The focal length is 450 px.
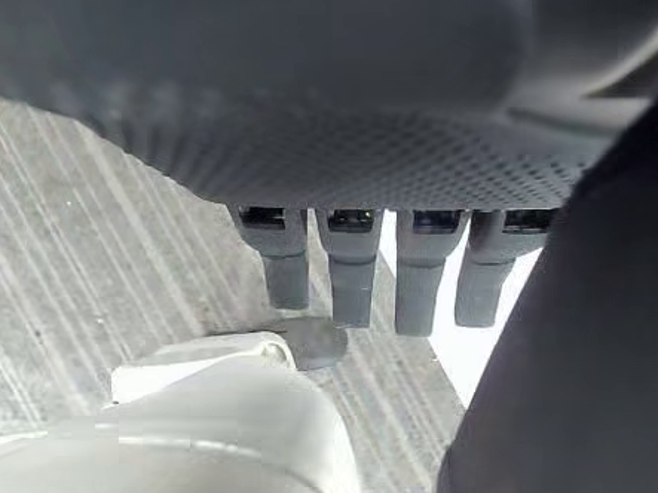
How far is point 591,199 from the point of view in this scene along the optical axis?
6.3 cm

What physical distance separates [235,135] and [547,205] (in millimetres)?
58

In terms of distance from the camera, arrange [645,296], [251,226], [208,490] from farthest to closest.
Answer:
[251,226] > [208,490] > [645,296]

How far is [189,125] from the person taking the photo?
0.230 ft

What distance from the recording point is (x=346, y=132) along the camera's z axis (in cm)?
6.8

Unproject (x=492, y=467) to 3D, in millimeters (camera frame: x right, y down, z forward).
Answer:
(25, 34, 68)

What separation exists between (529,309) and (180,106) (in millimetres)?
61

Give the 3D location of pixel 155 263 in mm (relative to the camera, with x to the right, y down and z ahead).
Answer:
(-224, 22, 598)

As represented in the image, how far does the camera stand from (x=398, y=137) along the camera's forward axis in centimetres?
6.8

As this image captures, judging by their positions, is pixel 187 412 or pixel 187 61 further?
pixel 187 412

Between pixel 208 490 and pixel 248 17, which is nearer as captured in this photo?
pixel 248 17

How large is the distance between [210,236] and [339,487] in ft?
1.677

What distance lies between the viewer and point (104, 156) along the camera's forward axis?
0.596 meters

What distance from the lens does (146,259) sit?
59.8cm

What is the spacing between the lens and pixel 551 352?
2.47 inches

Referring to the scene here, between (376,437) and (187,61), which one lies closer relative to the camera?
(187,61)

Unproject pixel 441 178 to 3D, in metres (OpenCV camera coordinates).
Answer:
(0.020, -0.012, 0.078)

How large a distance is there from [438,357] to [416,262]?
47.2 cm

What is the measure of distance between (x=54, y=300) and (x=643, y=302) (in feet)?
2.249

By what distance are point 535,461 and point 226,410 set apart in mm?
97

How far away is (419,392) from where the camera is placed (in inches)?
22.69

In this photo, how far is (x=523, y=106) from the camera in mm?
60

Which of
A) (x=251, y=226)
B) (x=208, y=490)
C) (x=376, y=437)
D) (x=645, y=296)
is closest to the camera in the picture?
(x=645, y=296)
